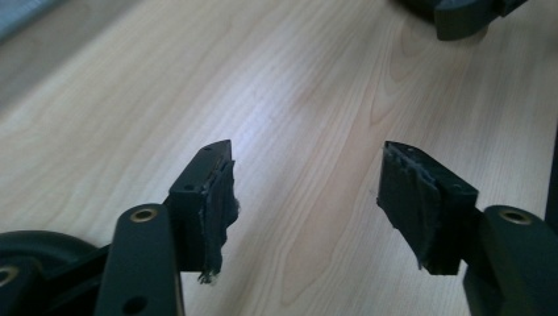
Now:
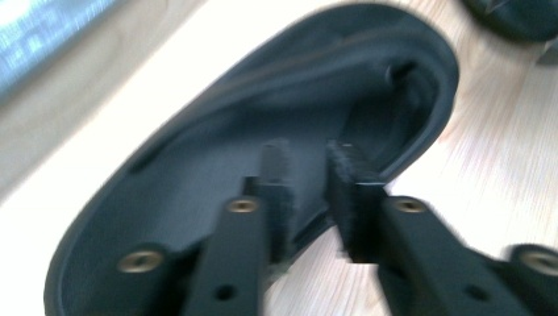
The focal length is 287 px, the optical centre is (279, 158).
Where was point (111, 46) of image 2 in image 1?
[25, 53]
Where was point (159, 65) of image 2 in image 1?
[72, 67]
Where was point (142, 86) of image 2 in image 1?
[52, 87]
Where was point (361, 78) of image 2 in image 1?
moved
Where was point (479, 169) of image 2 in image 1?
hidden
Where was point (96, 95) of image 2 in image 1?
[2, 96]
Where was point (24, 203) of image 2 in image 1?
out of view
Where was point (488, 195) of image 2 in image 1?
hidden
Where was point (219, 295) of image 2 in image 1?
on the gripper
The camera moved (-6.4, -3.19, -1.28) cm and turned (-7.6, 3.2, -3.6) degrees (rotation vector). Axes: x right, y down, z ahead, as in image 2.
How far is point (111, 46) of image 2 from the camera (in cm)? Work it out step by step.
In image 1: (25, 53)
Lens distortion: small
Corrected for the turn = (25, 53) rotated by (7.6, -3.2, 3.6) degrees = (-14, -19)
Shift in x = -14 − 111 = -125 px
Pixels from centre = -14 − 279 = -293 px
Depth = (focal length × move right − pixels from centre × move ahead) / shift = (287 × (-6.4) − (-293) × (-1.28)) / (-125) = (-1836.8 − 375.04) / (-125) = -2211.84 / (-125) = 17.7 cm
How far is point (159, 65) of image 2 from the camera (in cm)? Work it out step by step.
In image 1: (72, 67)
Lens distortion: small
Corrected for the turn = (72, 67) rotated by (7.6, -3.2, 3.6) degrees = (41, 3)
Shift in x = 41 − 159 = -118 px
Pixels from centre = 41 − 279 = -238 px
Depth = (focal length × move right − pixels from centre × move ahead) / shift = (287 × (-6.4) − (-238) × (-1.28)) / (-118) = (-1836.8 − 304.64) / (-118) = -2141.44 / (-118) = 18.1 cm
